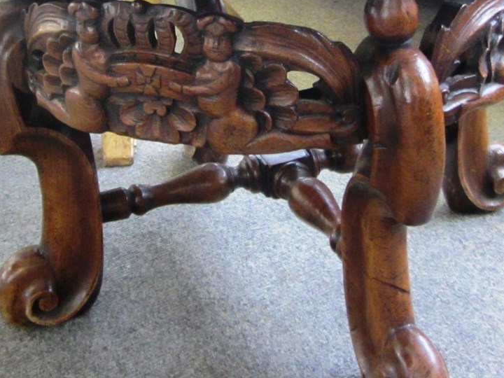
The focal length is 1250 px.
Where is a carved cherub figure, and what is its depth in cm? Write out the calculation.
Position in the image: (220, 88)
Opposite edges: (209, 15), (229, 152)
Apparent span = sqrt((229 - 209)^2 + (152 - 15)^2) = 138 px
Real span ≈ 10.7 cm
Depth = focal length * real span / apparent span = 1250 * 10.7 / 138 = 96.9 cm
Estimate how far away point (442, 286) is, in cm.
125.8
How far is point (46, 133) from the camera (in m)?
1.136
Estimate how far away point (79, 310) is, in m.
1.215
